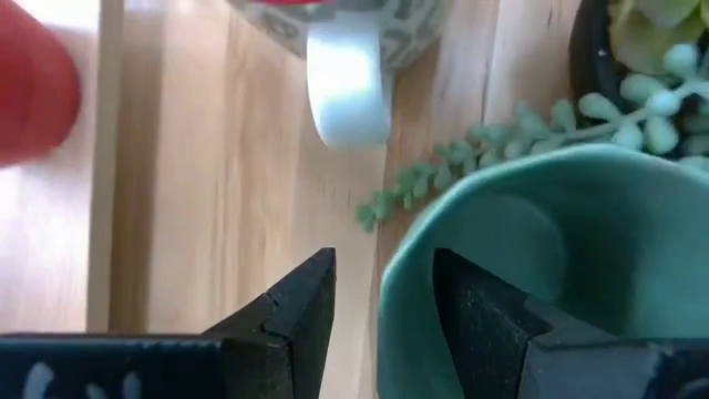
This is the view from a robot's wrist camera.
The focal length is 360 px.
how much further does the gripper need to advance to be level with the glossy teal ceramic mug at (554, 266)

About 41 millimetres

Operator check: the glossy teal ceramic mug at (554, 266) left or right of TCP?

Right

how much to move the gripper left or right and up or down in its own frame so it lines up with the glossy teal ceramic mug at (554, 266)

Right: 76 millimetres and down: 24 millimetres

